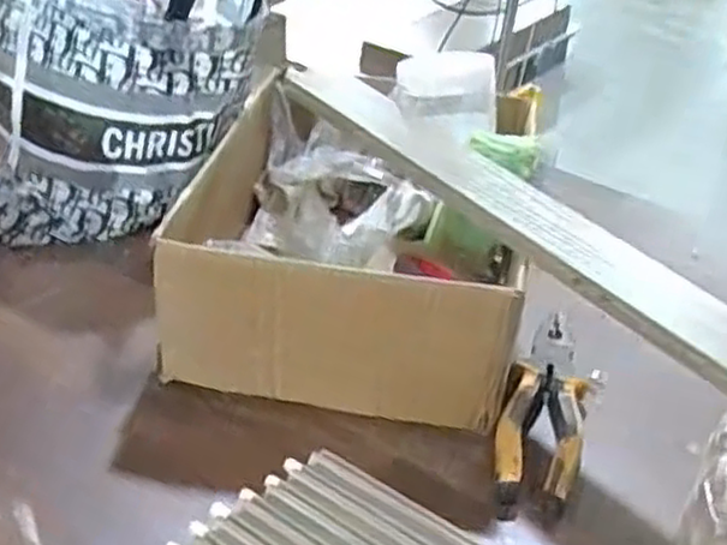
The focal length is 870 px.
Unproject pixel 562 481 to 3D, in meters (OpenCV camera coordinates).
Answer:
(0.128, 0.134, 0.561)

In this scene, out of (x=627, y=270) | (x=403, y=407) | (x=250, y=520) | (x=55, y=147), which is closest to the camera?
(x=250, y=520)

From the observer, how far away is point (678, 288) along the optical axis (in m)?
0.536

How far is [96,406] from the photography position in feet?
1.962

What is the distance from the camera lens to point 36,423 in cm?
58.2

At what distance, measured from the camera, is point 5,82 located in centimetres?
71.4

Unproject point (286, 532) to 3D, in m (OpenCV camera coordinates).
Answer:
(-0.042, 0.144, 0.477)

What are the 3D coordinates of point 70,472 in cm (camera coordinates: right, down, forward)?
(-18.9, 12.9, 55.2)

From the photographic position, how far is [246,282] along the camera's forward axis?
0.567m

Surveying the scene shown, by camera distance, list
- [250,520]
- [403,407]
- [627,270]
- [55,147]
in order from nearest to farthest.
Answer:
[250,520], [627,270], [403,407], [55,147]

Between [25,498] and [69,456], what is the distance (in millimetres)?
38

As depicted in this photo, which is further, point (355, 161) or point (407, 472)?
point (355, 161)

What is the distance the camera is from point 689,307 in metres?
0.522

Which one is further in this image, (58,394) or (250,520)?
(58,394)

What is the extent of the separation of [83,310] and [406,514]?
0.327 m

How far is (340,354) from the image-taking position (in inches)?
23.31

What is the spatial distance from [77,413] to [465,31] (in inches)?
49.87

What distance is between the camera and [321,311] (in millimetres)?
577

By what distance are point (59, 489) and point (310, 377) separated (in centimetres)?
17.8

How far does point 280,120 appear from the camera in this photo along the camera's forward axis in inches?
30.97

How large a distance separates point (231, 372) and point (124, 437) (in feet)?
0.274

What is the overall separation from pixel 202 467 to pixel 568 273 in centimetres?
27.2

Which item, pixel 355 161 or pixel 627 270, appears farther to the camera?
pixel 355 161
